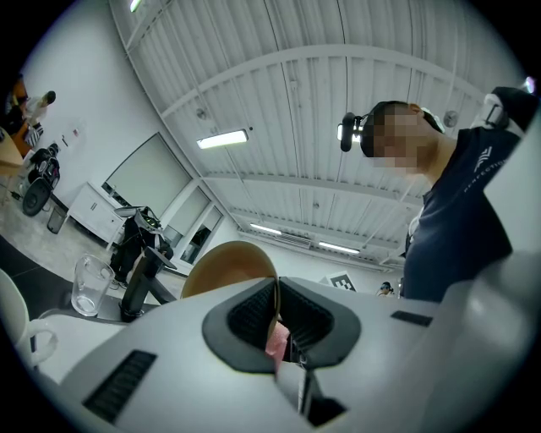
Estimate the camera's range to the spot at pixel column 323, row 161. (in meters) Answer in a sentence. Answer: The spot at pixel column 323, row 161 has a depth from the camera of 1.92 metres.
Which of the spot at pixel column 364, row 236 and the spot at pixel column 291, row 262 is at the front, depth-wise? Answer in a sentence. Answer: Looking at the spot at pixel column 364, row 236 and the spot at pixel column 291, row 262, what sits nearer the lens is the spot at pixel column 364, row 236.
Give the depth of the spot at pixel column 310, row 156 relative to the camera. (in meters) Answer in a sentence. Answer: Seen from the camera, the spot at pixel column 310, row 156 lies at a depth of 1.94 metres.
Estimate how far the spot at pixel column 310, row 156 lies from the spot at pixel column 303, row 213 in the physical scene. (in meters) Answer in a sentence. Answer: The distance separating the spot at pixel column 303, row 213 and the spot at pixel column 310, row 156 is roughly 1.70 metres.
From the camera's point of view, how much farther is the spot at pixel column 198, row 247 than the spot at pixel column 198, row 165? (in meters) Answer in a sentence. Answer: The spot at pixel column 198, row 247 sits deeper in the scene than the spot at pixel column 198, row 165, by 0.90 metres.
